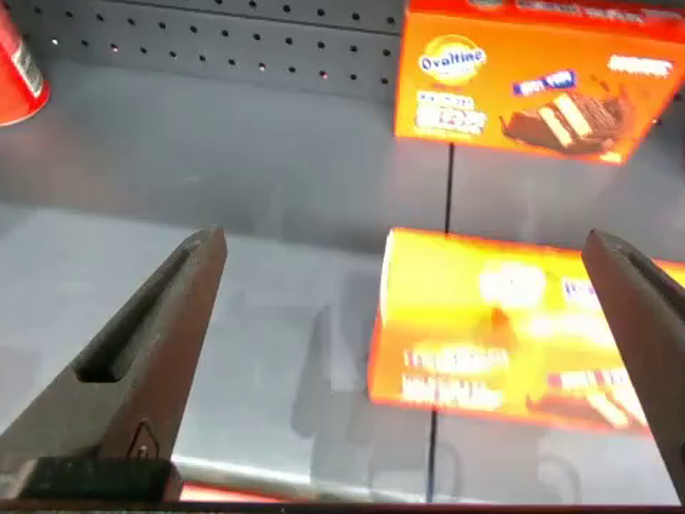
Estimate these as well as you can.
Of the orange box at (548,336) and the surface at (417,184), the one sitting further away is the surface at (417,184).
Of the surface at (141,314) and the surface at (127,164), the camera is closer to the surface at (141,314).
A straight line from the surface at (478,44) to the surface at (417,184) would be 10.9 cm long.
Between the surface at (110,453) and the surface at (478,44), the one that comes first in depth is the surface at (110,453).
The Euclidean distance from the surface at (337,56) to the orange box at (548,336) measures 31.1 cm.
The range from the camera to the surface at (327,310) is 30.1 cm.
The photo places the surface at (337,56) at a depth of 39.8 cm.
